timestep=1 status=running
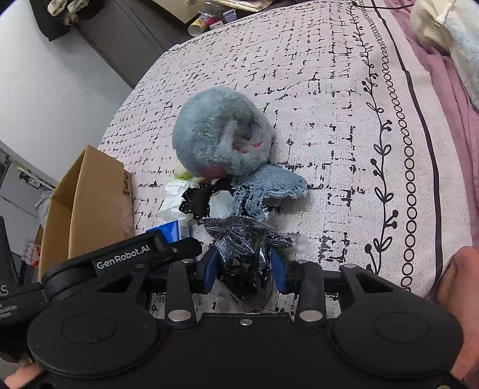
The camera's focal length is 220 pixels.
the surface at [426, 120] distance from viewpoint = 164 mm
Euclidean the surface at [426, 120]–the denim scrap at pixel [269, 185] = 182 mm
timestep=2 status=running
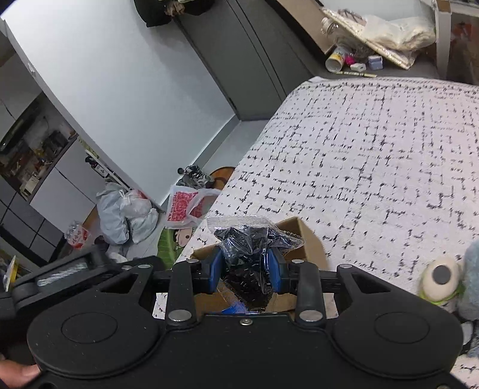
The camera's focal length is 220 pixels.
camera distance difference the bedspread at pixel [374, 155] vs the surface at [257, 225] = 193 mm
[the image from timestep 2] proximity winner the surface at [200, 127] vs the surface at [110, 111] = The surface at [110, 111]
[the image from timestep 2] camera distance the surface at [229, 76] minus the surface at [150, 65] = 292 mm
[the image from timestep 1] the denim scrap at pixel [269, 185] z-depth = 172 mm
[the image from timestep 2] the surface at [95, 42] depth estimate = 794 mm
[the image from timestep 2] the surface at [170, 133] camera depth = 1317 mm
